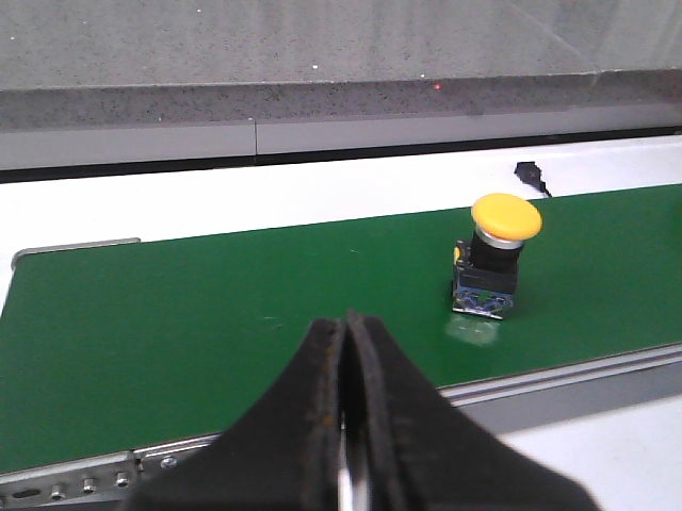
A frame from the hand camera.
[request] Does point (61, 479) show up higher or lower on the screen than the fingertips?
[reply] lower
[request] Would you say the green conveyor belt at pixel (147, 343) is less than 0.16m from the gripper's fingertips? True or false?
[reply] false
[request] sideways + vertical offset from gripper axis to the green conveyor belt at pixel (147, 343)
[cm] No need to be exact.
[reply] left 11cm and down 9cm
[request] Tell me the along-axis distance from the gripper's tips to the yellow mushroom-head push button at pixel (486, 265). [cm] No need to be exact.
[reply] 20cm
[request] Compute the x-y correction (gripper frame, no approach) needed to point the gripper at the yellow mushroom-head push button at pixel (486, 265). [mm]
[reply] right 93mm and down 61mm
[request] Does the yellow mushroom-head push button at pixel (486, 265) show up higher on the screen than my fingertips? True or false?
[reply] true
